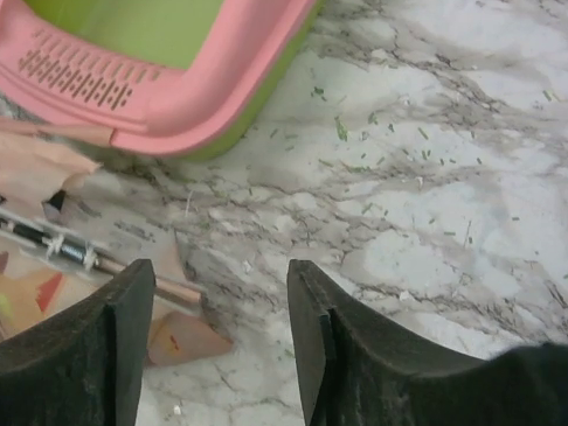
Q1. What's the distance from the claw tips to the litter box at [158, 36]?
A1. about 38.1 cm

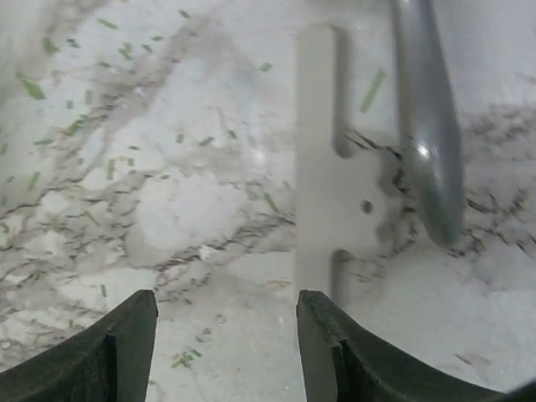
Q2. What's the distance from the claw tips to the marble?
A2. about 15.4 cm

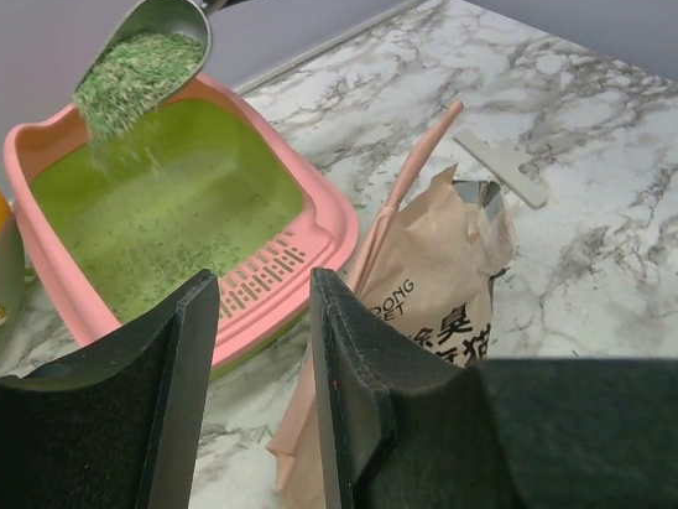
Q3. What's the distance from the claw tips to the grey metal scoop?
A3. about 35.6 cm

